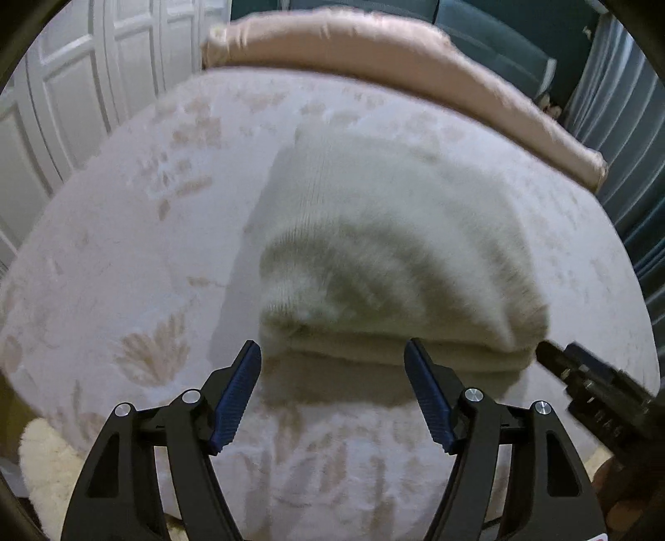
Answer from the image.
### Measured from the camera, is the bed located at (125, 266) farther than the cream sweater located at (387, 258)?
Yes

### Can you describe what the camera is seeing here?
A folded, cream-coloured knitted item lies on a bed with a pale, leafy-patterned cover, and a rolled-up bedding item runs along the far end. Two black gripper fingers with blue pads reach in from the bottom of the view. White panelled doors are on the left and grey-blue curtains hang on the right.

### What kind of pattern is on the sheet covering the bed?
It has a faded beige floral or leafy print on a pale background.

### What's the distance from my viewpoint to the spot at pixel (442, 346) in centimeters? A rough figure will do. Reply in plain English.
Judging by eye, the spot at pixel (442, 346) is 18 cm from the camera.

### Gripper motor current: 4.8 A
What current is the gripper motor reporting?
4.8 A

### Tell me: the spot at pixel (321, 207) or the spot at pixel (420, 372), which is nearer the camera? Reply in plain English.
Between the spot at pixel (321, 207) and the spot at pixel (420, 372), the one more in the foreground is the spot at pixel (420, 372).

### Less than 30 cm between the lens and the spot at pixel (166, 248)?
Yes

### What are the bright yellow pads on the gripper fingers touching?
Nothing, and the pads are blue, not yellow.

